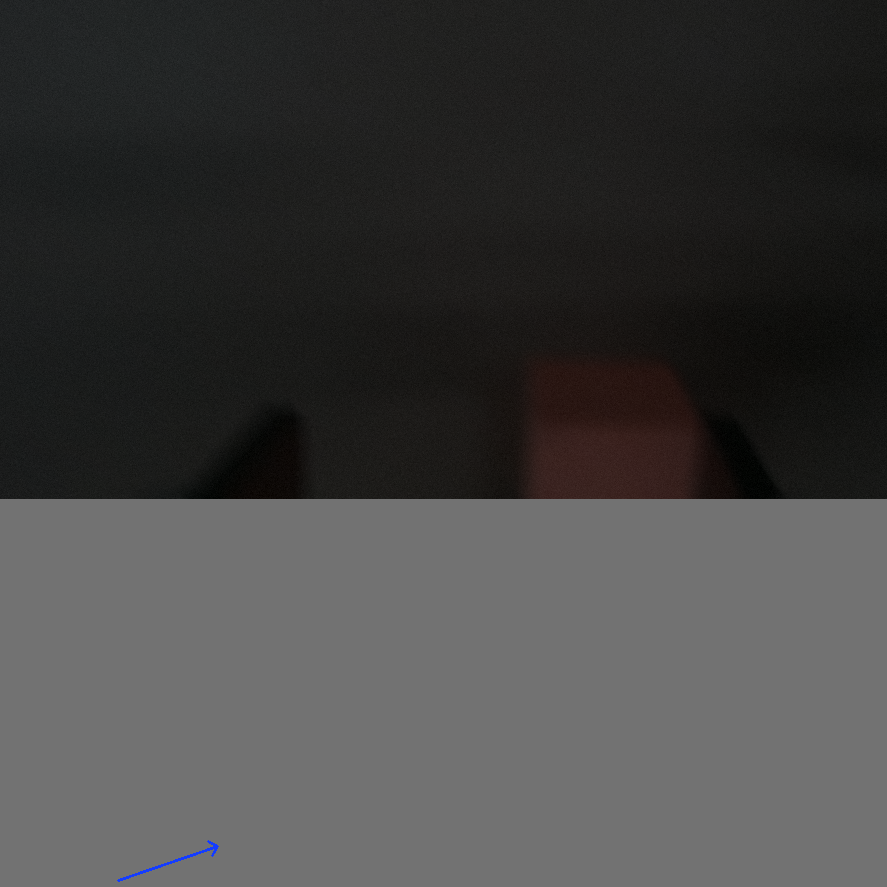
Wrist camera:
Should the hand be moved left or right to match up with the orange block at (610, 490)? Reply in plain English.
Easy: right.
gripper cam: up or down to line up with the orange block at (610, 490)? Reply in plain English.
I'd say down.
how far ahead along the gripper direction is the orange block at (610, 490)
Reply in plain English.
The orange block at (610, 490) is 0.07 meters ahead.
